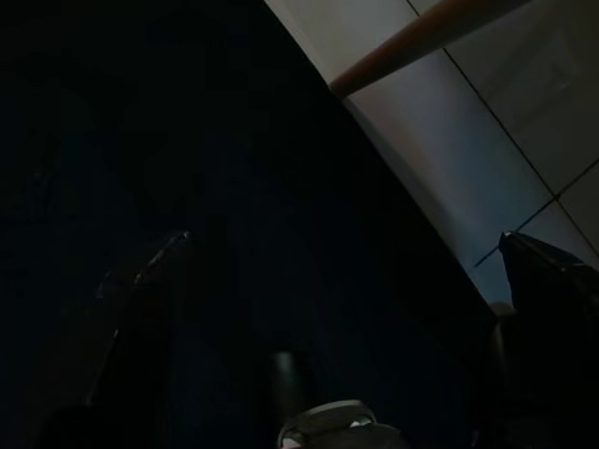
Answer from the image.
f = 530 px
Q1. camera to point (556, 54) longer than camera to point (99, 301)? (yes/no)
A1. yes

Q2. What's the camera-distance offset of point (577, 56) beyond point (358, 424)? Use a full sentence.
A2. Relative to the camera, point (577, 56) is deeper than point (358, 424) by 0.526 m.

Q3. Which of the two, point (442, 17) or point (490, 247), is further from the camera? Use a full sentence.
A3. Between point (442, 17) and point (490, 247), the more distant from the lens is point (490, 247).

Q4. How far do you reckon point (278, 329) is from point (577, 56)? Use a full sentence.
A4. Point (278, 329) and point (577, 56) sit about 0.658 m from each other.

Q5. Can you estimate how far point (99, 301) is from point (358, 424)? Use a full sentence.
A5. Point (358, 424) and point (99, 301) sit about 0.265 m from each other.

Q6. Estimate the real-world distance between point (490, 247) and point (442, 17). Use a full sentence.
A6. The segment joining point (490, 247) and point (442, 17) has a length of 0.411 m.

